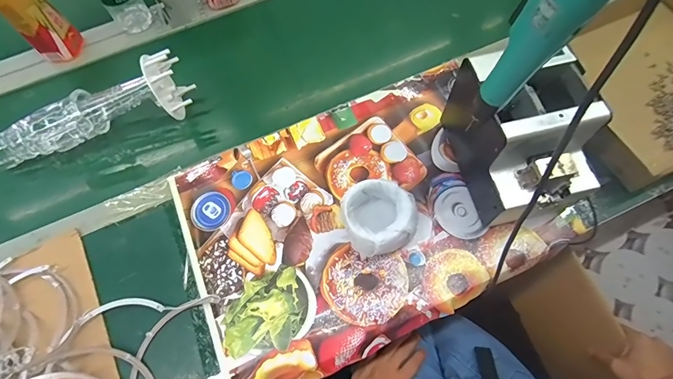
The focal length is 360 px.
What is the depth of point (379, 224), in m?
0.451
